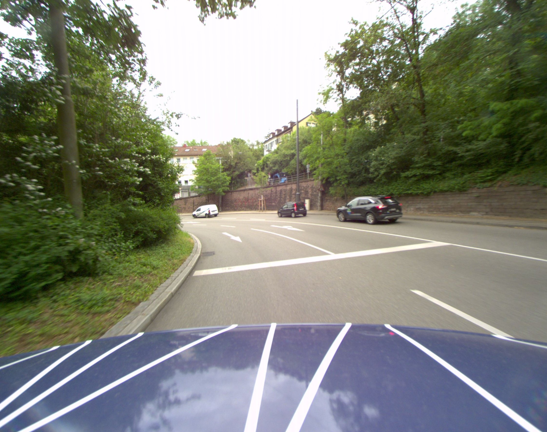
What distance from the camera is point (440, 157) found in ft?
51.9

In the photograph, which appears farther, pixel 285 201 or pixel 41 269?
pixel 285 201

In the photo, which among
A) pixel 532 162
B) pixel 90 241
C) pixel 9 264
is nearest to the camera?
pixel 9 264

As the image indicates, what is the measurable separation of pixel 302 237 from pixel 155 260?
6.54 m

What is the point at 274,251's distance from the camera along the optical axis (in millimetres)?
8357

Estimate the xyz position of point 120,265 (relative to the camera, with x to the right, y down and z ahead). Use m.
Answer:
(-3.34, 1.08, 4.86)

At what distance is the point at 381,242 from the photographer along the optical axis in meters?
8.42

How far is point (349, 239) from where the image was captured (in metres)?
9.68

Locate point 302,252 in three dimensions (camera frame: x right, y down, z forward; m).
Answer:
(1.03, 1.30, 7.79)

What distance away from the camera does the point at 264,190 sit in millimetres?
32215

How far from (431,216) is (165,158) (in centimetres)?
1648

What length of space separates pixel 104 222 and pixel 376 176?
21.6 m

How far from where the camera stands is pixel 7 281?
2.93 meters

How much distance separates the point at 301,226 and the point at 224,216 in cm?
1914

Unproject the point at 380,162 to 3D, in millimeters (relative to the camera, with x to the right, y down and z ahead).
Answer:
(9459, -4760, 19582)

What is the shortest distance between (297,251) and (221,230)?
35.0ft

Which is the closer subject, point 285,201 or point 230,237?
point 230,237

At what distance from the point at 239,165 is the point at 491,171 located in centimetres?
4043

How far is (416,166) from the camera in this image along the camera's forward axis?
660 inches

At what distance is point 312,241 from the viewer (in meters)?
9.83

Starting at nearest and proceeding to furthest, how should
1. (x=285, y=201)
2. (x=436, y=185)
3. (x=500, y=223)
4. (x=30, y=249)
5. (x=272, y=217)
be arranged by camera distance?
(x=30, y=249) < (x=500, y=223) < (x=436, y=185) < (x=272, y=217) < (x=285, y=201)

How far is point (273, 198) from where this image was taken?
111 ft

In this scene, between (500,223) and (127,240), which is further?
(500,223)
